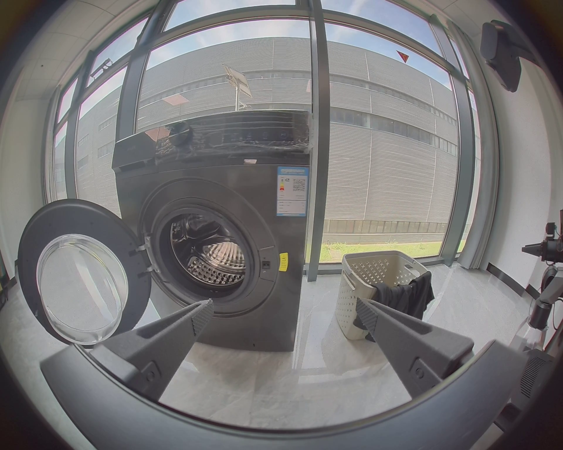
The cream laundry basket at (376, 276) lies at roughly 0.714 m from the camera.
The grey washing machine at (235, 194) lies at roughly 0.324 m from the camera.
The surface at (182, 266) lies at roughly 0.479 m from the camera.
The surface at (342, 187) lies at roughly 0.930 m from the camera.
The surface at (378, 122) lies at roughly 0.777 m from the camera.
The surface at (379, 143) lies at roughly 0.827 m from the camera.
